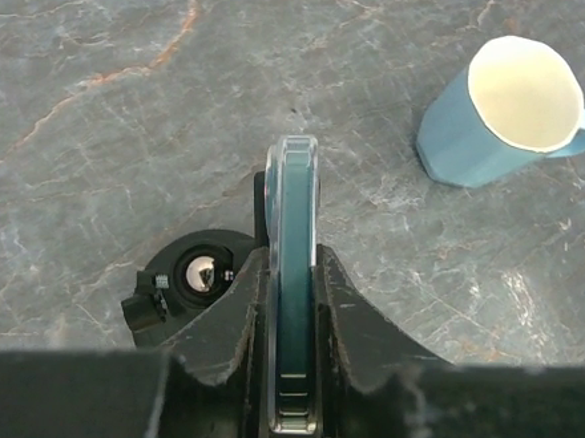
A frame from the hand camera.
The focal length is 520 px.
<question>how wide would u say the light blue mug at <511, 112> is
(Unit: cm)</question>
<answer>About 11.3 cm.</answer>
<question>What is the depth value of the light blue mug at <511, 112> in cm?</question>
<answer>About 34.7 cm.</answer>
